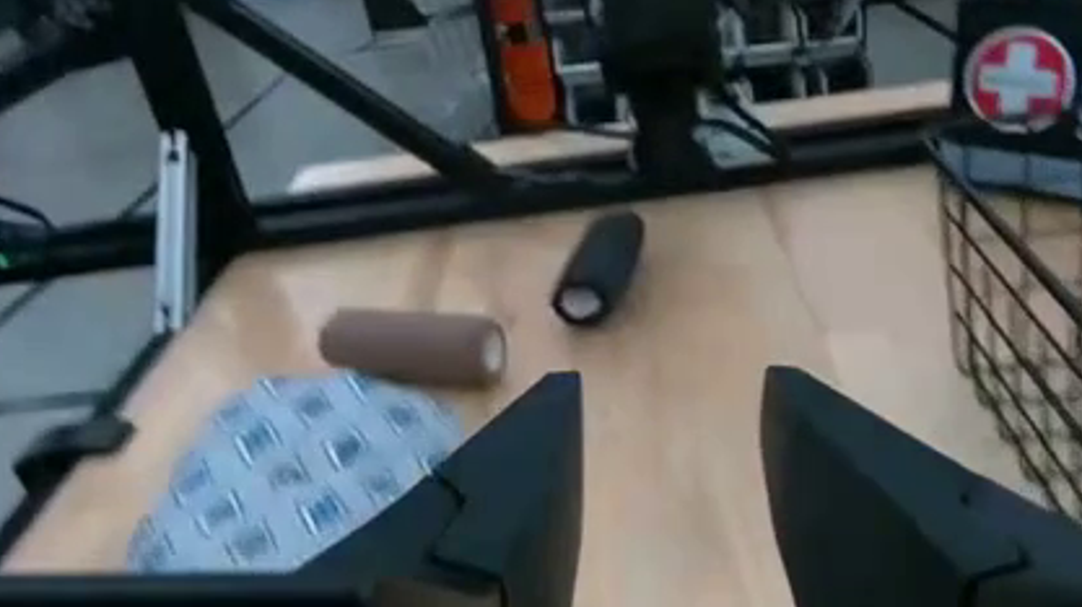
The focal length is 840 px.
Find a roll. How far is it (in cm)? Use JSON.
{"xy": [442, 348], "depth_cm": 46.0}
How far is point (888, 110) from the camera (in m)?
0.700
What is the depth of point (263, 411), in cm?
37.8
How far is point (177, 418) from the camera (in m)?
0.486
